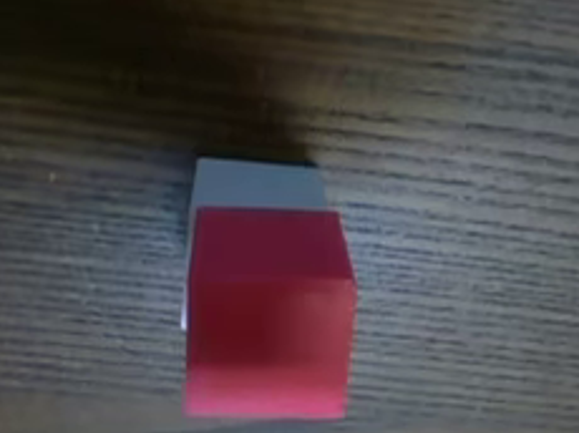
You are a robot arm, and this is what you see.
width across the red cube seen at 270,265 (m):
0.025
